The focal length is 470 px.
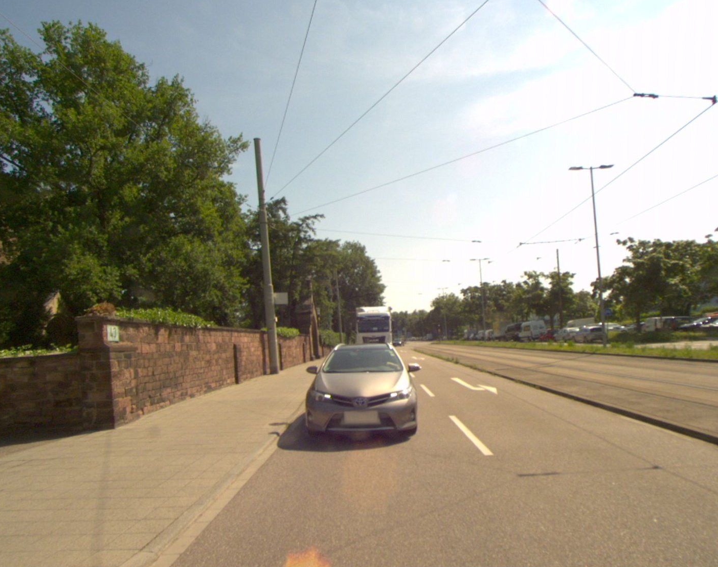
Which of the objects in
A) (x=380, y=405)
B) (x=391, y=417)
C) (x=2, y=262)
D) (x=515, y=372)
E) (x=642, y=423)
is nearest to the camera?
(x=391, y=417)

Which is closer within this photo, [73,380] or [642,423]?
[642,423]

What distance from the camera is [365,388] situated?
7238 millimetres

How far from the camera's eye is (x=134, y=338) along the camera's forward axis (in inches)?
386

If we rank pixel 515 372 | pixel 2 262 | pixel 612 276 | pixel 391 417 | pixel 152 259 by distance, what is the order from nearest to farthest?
1. pixel 391 417
2. pixel 515 372
3. pixel 152 259
4. pixel 2 262
5. pixel 612 276

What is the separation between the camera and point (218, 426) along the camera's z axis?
8973 mm

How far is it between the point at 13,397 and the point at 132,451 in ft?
10.8

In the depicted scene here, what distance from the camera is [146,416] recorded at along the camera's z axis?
389 inches

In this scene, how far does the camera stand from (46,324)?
109ft

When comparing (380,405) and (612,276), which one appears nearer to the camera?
(380,405)

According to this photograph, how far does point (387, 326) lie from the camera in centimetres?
3245

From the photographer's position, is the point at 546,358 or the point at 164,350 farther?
the point at 546,358

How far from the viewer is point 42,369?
8749 mm

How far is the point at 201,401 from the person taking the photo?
12686mm

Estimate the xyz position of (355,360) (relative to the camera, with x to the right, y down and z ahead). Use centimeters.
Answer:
(-5, 140, 829)

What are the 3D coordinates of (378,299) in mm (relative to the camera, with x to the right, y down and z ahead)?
(3161, 2866, 73384)

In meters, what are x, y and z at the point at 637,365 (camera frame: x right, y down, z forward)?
(10.70, 3.16, 17.19)

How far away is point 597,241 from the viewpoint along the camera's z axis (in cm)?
2512

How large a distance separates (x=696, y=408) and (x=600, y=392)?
2.77 meters

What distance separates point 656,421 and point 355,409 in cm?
527

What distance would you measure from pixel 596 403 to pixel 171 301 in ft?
74.3

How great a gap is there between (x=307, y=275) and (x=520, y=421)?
26132 mm

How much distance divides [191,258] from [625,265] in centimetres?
3746
